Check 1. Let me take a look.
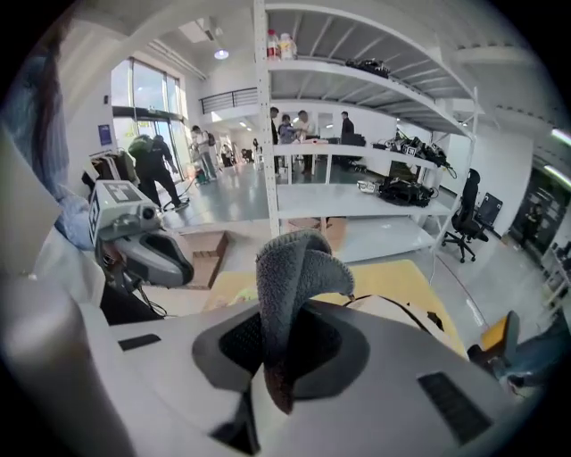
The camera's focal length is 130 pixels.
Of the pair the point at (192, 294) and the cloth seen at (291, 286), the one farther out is the point at (192, 294).
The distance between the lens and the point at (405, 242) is 120.8 centimetres.
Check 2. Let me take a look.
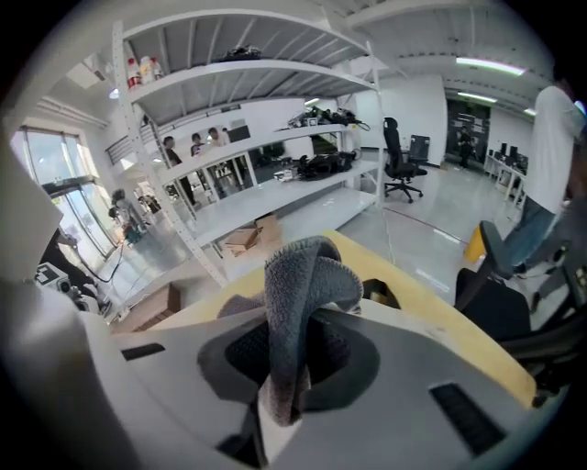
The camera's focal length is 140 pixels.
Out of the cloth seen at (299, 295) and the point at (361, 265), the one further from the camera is the point at (361, 265).
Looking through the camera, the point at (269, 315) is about 7.4 centimetres away.
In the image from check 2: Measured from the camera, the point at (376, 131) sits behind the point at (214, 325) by 347.3 centimetres.
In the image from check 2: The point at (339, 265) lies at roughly 8.7 centimetres from the camera.
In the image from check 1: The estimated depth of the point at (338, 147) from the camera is 60.1 centimetres.
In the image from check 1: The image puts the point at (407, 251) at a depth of 115.5 centimetres.
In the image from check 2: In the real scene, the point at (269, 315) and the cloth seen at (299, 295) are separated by 2.2 centimetres, point to point.
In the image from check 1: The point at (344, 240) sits 129.5 centimetres from the camera.
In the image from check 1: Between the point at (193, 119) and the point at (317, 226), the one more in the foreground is the point at (317, 226).
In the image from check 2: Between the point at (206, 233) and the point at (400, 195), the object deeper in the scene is the point at (400, 195).
